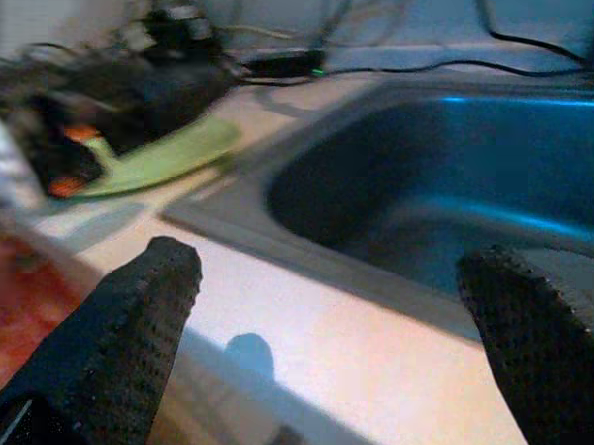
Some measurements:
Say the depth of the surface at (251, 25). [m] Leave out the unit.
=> 0.770
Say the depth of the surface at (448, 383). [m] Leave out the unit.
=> 0.172
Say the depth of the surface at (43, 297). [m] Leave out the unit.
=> 0.477
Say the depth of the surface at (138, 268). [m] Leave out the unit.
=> 0.080
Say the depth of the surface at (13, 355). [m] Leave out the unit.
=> 0.458
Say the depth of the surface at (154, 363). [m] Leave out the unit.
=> 0.076
